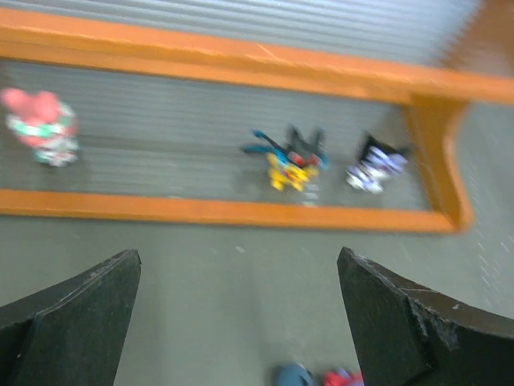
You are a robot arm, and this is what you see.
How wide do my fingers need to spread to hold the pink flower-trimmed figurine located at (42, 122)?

4.4 centimeters

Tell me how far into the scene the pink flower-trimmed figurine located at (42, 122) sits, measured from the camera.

25.7 centimeters

